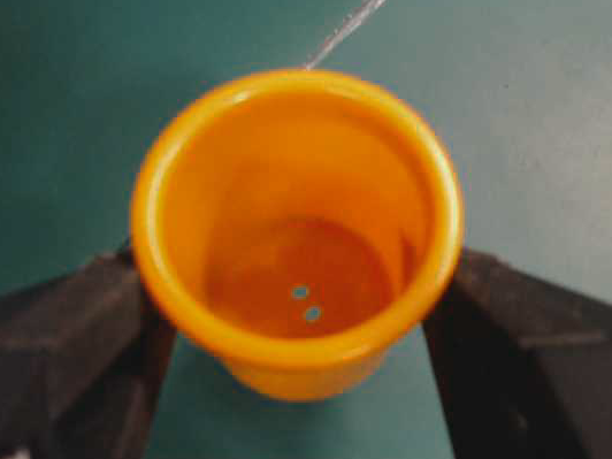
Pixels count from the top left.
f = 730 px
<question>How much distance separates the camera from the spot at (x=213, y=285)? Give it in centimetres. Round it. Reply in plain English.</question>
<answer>Estimated at 16 centimetres.</answer>
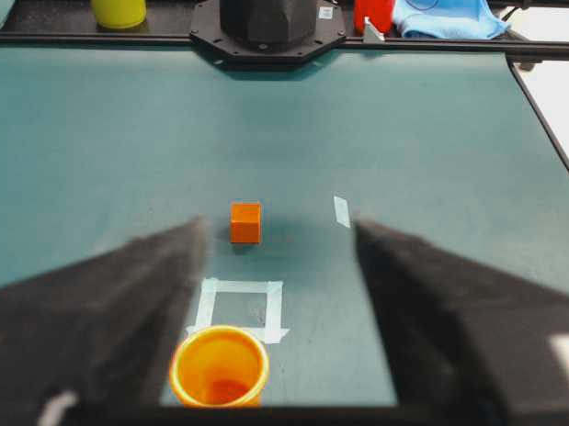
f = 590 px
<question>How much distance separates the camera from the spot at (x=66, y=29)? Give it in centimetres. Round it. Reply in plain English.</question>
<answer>Estimated at 84 centimetres.</answer>
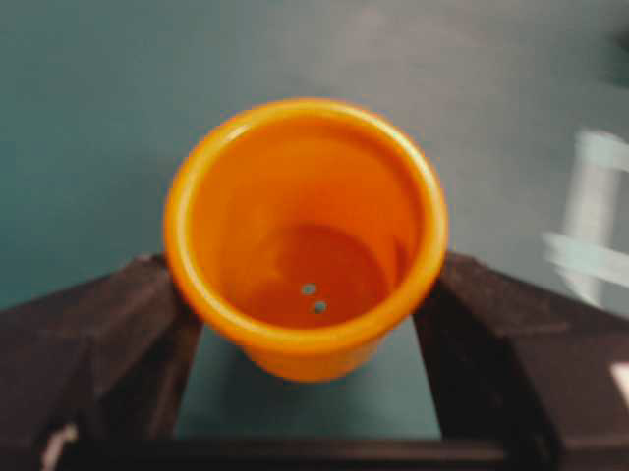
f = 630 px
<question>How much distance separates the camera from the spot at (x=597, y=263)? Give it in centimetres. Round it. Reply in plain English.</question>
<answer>Estimated at 20 centimetres.</answer>
